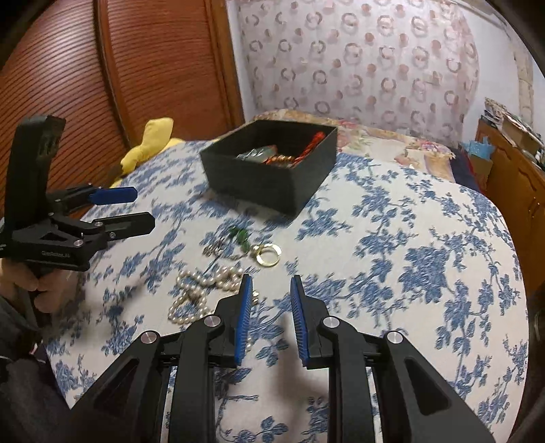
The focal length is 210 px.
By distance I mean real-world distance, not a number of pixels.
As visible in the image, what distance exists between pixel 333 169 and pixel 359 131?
3.429 feet

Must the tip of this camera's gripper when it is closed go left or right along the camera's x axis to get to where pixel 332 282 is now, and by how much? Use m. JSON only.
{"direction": "right", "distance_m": 0.047}

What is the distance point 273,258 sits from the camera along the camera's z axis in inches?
7.07

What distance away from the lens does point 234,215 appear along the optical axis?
225 mm

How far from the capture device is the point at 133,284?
17.3 cm

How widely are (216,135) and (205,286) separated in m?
1.261

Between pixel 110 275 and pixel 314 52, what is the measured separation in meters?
2.141

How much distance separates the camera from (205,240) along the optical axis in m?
0.205

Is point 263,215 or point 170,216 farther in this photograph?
point 170,216

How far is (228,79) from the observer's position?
1.112m

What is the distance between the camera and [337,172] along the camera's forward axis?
26.3 cm

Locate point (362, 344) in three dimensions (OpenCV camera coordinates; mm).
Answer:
(34, 42, 64)

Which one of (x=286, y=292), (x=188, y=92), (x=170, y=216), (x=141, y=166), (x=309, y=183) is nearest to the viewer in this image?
(x=286, y=292)

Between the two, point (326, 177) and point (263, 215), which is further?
point (326, 177)

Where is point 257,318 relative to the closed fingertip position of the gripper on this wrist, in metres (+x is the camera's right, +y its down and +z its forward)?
(-0.011, 0.028, 0.014)

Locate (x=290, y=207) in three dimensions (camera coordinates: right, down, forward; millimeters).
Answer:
(18, -22, 206)

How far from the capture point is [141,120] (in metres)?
0.722

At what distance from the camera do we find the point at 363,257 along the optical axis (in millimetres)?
167

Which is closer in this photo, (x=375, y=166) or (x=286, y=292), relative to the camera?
(x=286, y=292)

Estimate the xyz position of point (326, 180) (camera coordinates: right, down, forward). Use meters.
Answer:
(0.069, -0.062, 0.253)

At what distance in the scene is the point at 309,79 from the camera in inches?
63.22

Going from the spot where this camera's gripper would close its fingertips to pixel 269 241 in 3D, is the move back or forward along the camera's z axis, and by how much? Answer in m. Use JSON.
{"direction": "forward", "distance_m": 0.064}

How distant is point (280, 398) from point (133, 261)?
19.9cm

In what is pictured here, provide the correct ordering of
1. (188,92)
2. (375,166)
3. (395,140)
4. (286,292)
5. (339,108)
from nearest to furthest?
1. (286,292)
2. (375,166)
3. (188,92)
4. (395,140)
5. (339,108)

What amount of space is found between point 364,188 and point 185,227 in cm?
21.6

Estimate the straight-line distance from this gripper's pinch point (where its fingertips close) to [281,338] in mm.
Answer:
38

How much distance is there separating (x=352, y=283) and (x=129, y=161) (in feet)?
2.242
